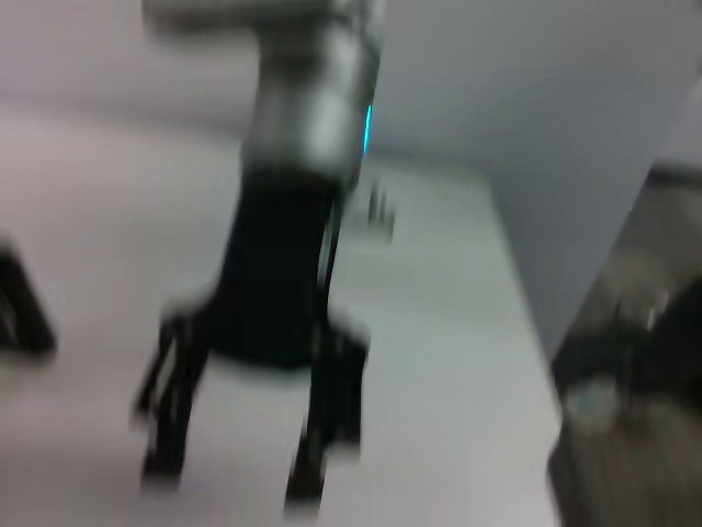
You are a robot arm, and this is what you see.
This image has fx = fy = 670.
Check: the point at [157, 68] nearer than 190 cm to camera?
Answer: yep
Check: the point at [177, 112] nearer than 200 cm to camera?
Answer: yep
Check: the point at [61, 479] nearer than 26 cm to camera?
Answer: nope
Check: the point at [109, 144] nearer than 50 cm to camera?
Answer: nope
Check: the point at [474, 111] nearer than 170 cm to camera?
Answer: yep
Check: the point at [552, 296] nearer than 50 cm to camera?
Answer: nope
